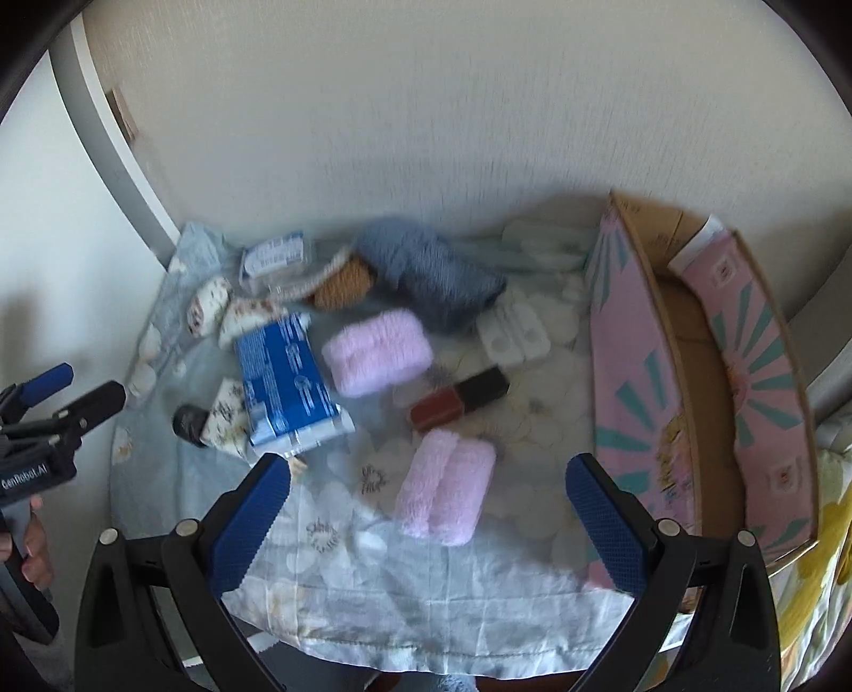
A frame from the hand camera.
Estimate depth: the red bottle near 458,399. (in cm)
around 24.0 cm
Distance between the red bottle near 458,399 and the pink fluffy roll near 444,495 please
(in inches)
around 3.0 in
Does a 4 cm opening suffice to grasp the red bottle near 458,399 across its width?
yes
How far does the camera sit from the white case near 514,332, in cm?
around 27.2 cm
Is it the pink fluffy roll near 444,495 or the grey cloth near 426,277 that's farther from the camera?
the grey cloth
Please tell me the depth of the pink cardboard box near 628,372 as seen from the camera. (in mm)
around 195 mm
